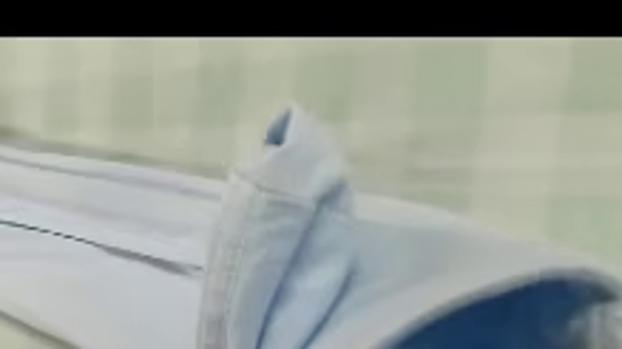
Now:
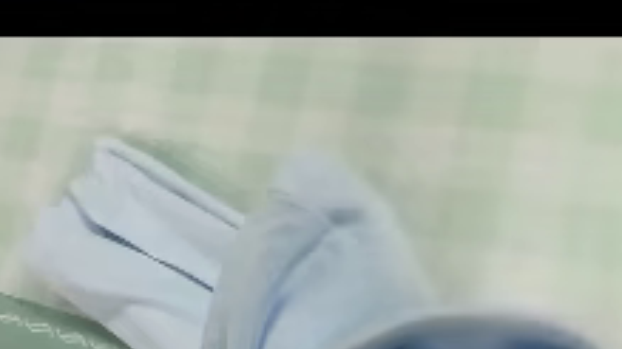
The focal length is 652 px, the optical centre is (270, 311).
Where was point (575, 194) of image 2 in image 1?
[551, 183]
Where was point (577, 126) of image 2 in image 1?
[547, 91]
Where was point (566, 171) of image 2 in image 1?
[538, 154]
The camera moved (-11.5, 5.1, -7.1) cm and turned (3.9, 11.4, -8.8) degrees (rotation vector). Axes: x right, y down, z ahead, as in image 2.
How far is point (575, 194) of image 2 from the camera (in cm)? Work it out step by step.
Match in image 1: (551, 183)
Lens distortion: small
With the camera's turn undone = (551, 183) rotated by (-3.9, -11.4, 8.8) degrees = (418, 267)
Shift in x = 418 − 575 = -157 px
Pixels from centre = 418 − 270 = 148 px
Depth = (focal length × move right − pixels from centre × move ahead) / shift = (652 × (-11.5) − 148 × (-7.1)) / (-157) = (-7498 − (-1050.8)) / (-157) = -6447.2 / (-157) = 41.1 cm
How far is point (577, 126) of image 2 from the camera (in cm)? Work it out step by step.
Match in image 1: (547, 91)
Lens distortion: small
With the camera's turn undone = (547, 91) rotated by (-3.9, -11.4, 8.8) degrees = (425, 183)
Shift in x = 425 − 577 = -152 px
Pixels from centre = 425 − 270 = 155 px
Depth = (focal length × move right − pixels from centre × move ahead) / shift = (652 × (-11.5) − 155 × (-7.1)) / (-152) = (-7498 − (-1100.5)) / (-152) = -6397.5 / (-152) = 42.1 cm
